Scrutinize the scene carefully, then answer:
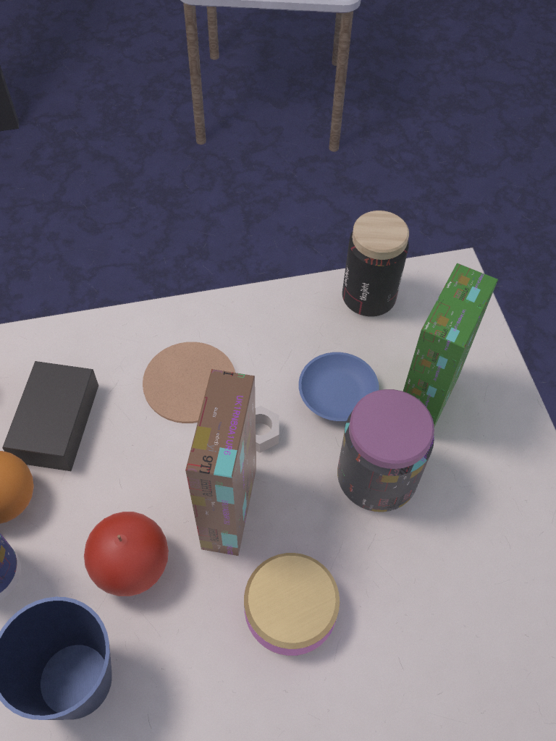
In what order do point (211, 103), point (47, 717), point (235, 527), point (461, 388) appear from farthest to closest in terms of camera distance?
point (211, 103) → point (461, 388) → point (235, 527) → point (47, 717)

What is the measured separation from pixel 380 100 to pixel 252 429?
1899 mm

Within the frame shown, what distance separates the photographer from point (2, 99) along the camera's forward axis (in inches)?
85.30

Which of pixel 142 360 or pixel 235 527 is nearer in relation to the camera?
pixel 235 527

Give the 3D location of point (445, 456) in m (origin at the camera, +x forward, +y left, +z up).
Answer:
(0.807, -0.172, -0.088)

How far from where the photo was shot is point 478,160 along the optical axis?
2225 millimetres

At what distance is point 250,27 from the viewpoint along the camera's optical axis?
2.529 metres

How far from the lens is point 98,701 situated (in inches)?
25.41

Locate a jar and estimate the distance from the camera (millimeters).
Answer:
(375, 263), 816 millimeters

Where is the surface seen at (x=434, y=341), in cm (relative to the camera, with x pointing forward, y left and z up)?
(68.5, -13.6, 2.5)

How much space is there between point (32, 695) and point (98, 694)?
7.3cm

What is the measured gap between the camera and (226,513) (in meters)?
0.659

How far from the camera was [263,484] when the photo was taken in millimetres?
787

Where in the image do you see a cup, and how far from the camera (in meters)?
(54,661), 0.691 meters

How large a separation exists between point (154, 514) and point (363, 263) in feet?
1.090

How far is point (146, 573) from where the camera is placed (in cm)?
68.5

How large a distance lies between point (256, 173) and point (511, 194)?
2.309ft

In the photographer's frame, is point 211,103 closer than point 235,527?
No

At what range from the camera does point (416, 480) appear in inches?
28.71
